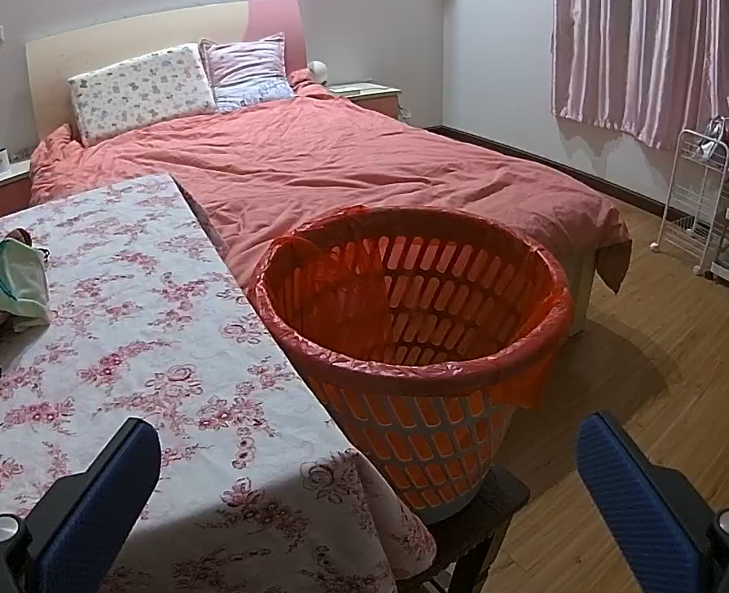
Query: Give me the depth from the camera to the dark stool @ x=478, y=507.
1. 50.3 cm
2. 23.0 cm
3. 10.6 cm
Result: 1
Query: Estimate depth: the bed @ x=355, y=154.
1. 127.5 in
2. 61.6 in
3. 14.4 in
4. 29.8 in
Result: 2
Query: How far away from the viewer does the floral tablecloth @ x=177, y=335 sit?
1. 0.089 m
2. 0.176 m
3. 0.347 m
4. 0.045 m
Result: 3
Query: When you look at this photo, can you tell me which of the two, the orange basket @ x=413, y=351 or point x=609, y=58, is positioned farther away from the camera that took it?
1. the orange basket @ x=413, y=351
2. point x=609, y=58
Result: 2
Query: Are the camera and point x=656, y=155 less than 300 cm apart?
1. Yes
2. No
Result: 1
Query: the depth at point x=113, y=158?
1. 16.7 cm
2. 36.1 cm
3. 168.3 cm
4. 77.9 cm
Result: 3
